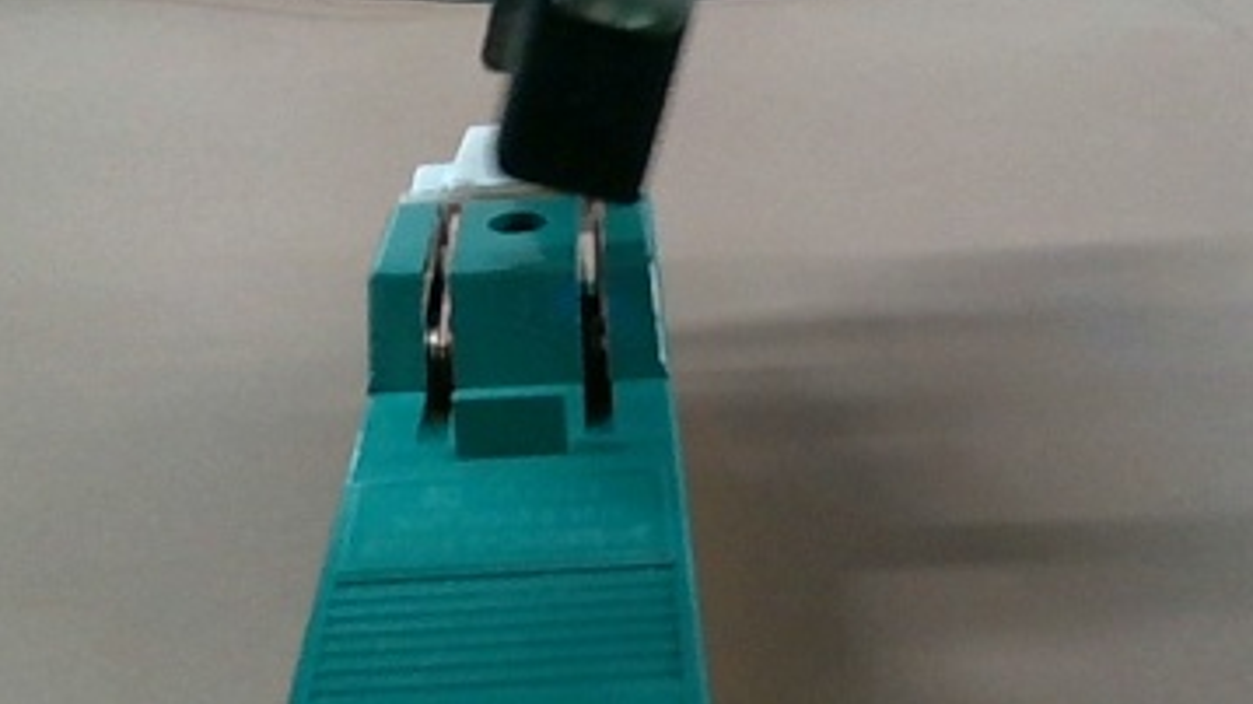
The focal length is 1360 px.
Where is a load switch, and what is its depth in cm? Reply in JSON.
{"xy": [498, 649], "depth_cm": 14.4}
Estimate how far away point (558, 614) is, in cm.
14.8
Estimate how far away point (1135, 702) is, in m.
0.175
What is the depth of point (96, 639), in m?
0.191
